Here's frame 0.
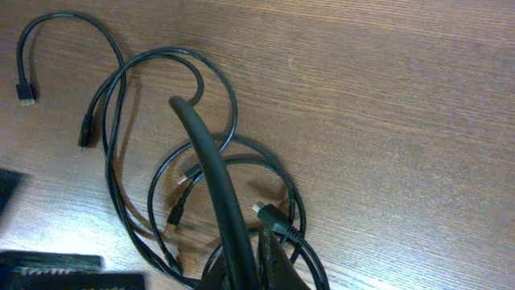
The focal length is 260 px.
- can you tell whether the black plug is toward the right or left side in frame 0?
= left
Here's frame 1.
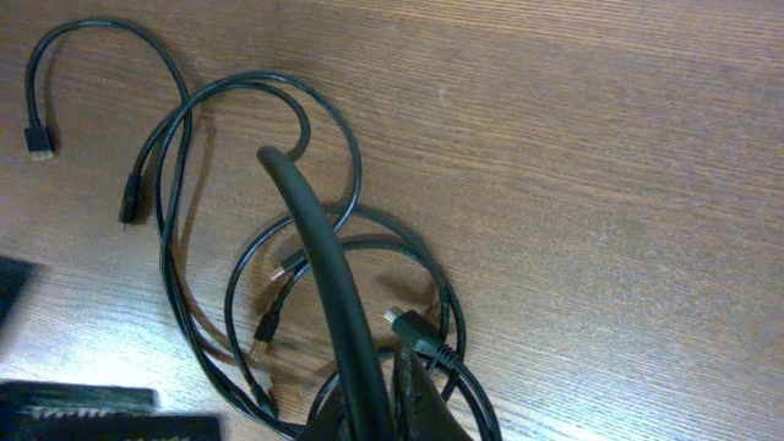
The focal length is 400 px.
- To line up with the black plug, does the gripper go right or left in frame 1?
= left
